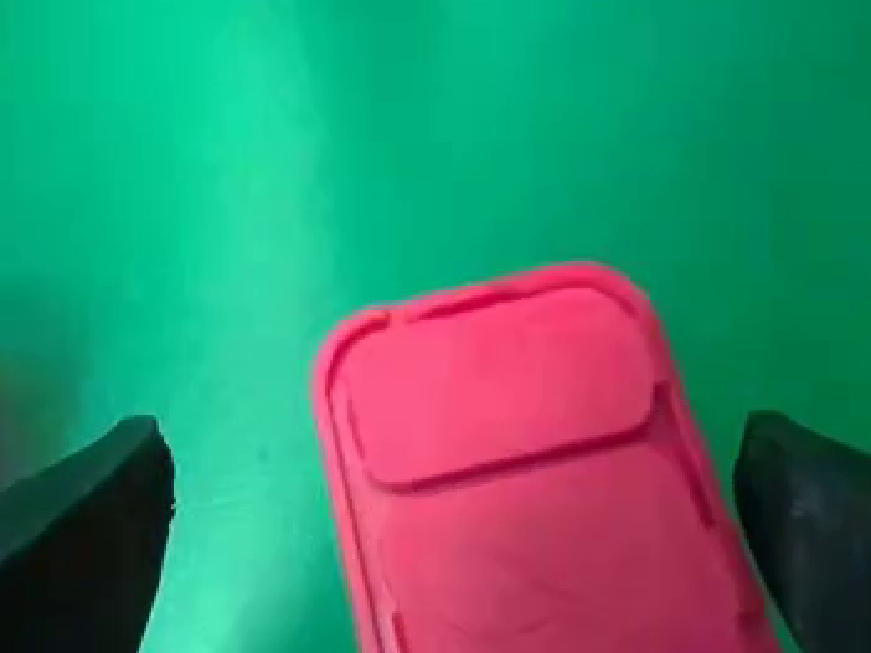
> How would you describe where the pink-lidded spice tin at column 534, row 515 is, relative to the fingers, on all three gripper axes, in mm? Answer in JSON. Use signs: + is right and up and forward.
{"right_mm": 10, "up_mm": -3, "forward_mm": -8}
